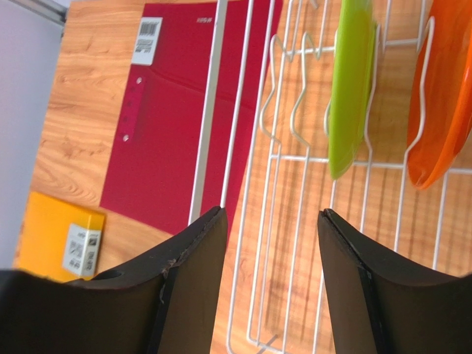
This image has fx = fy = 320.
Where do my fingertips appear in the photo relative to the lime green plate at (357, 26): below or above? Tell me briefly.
In the photo, the fingertips are below the lime green plate at (357, 26).
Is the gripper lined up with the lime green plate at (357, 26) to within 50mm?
Nope
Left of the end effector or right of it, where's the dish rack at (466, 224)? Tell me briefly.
Right for the dish rack.
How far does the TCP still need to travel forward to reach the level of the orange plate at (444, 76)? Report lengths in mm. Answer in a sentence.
It's 86mm.
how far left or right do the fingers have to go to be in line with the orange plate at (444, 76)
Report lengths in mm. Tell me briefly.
106mm right.
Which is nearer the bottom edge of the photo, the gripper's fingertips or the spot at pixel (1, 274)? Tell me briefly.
The spot at pixel (1, 274) is nearer the bottom of the photo than the gripper's fingertips.
